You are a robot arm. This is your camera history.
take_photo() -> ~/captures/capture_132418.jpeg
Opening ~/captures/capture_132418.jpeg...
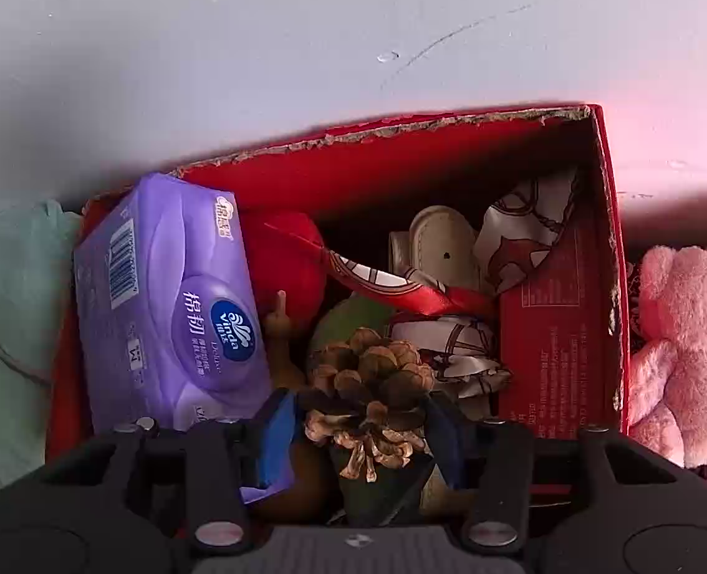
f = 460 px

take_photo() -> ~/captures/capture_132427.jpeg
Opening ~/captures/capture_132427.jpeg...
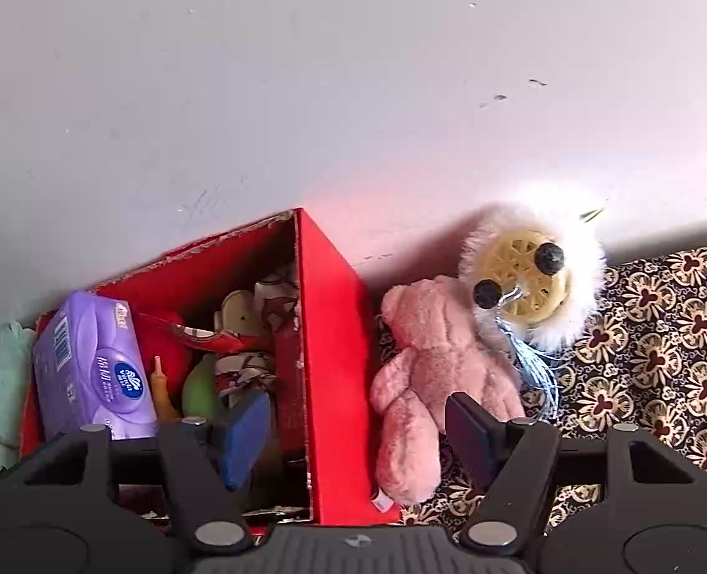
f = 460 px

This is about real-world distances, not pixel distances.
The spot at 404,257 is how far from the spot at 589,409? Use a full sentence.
The spot at 589,409 and the spot at 404,257 are 0.167 meters apart.
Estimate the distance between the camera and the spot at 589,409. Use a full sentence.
The scene depth at the spot at 589,409 is 0.270 meters.
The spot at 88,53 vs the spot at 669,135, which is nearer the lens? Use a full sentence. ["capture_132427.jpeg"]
Out of the spot at 88,53 and the spot at 669,135, closest to the camera is the spot at 88,53.
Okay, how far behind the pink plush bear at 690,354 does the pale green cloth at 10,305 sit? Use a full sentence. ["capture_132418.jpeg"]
Behind the pink plush bear at 690,354, at a greater camera distance, sits the pale green cloth at 10,305, by 0.107 meters.
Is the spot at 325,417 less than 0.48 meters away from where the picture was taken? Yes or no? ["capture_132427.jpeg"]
Yes.
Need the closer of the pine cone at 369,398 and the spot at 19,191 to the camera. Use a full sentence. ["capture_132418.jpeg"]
Comparing the pine cone at 369,398 and the spot at 19,191, the smaller distance from the camera belongs to the pine cone at 369,398.
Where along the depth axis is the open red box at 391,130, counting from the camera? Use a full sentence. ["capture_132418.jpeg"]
The picture puts the open red box at 391,130 at a depth of 0.171 meters.
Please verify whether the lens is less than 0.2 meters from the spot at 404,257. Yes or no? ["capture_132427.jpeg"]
No.
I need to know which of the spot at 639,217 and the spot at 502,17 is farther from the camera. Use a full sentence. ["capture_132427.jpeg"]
Of the pair the spot at 639,217 and the spot at 502,17, the one farther out is the spot at 639,217.
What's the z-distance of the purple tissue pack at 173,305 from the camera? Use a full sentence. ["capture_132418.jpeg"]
The estimated depth of the purple tissue pack at 173,305 from the camera is 0.174 meters.
